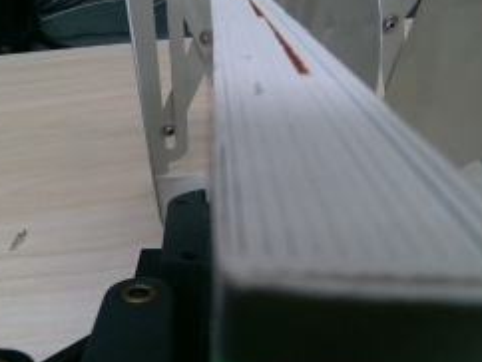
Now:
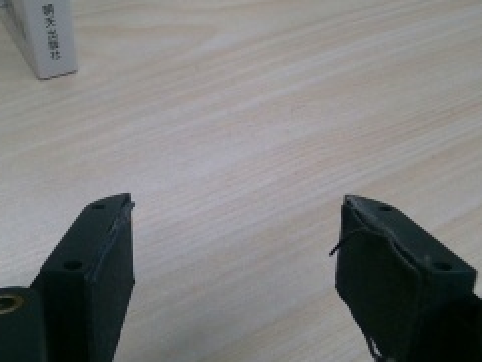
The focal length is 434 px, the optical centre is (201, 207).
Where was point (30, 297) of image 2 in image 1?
on the gripper
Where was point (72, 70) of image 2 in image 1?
out of view
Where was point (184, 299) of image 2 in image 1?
out of view
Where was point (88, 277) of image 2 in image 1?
on the gripper
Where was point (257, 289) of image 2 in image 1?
out of view
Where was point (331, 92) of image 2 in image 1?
out of view
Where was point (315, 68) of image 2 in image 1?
out of view
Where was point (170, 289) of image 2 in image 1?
out of view
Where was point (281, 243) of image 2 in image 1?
out of view
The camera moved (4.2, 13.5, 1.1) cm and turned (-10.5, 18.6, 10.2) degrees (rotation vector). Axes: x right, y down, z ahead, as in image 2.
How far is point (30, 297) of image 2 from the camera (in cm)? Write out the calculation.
Match in image 1: it moves with the camera, so can't triangulate
Depth by eye ≈ 6.9 cm
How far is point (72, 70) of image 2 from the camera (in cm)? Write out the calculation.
Match in image 1: out of view, so can't triangulate
Depth by eye ≈ 18.0 cm
